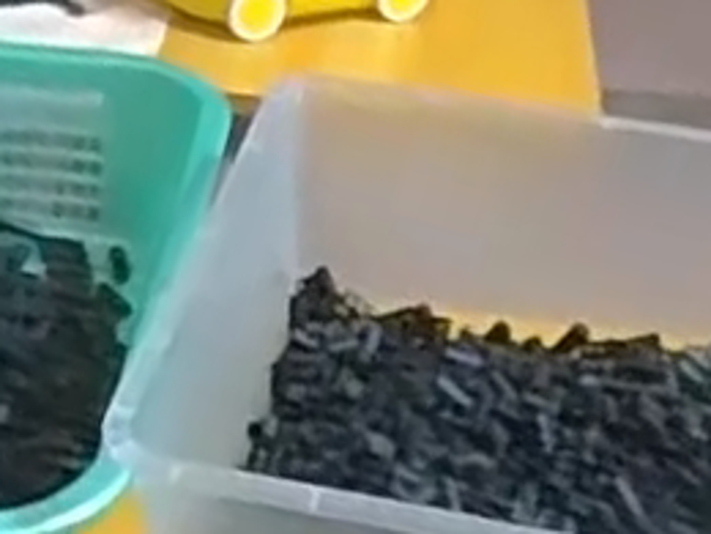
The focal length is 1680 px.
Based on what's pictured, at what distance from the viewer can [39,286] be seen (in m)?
0.839

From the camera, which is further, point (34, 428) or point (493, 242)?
point (493, 242)

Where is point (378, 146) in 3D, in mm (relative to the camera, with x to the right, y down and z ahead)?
(13, -70, 999)

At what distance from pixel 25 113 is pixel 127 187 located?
0.262 ft

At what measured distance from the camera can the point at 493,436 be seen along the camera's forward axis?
70.2cm

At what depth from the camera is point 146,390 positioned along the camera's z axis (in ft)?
1.860

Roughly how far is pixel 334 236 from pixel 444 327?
0.237 metres

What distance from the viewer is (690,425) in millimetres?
734

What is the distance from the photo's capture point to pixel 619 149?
38.59 inches

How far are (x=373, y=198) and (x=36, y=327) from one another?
27.5 centimetres

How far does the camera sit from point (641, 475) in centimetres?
71.4

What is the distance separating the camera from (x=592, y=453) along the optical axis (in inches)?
28.15

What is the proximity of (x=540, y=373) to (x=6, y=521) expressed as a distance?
27.5 cm

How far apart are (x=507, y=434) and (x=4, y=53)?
0.367 meters

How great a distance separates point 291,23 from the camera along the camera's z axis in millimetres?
1139

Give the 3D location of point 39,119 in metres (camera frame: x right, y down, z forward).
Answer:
(-0.171, -0.081, 0.907)

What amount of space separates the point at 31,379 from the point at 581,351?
24.8 cm

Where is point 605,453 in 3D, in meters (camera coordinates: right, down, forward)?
(0.104, 0.078, 0.717)

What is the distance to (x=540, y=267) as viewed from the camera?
3.307ft

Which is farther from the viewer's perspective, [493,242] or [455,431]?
[493,242]
